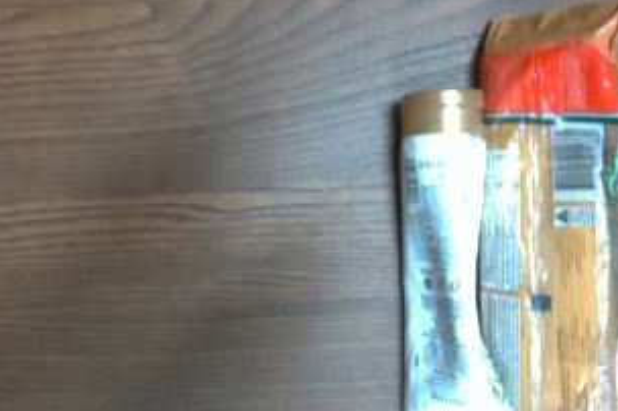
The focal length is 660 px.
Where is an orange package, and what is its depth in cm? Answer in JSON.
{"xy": [555, 62], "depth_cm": 37.0}
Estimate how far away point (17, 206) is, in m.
0.41
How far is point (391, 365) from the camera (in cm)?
40.3
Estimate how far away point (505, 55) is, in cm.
38.9
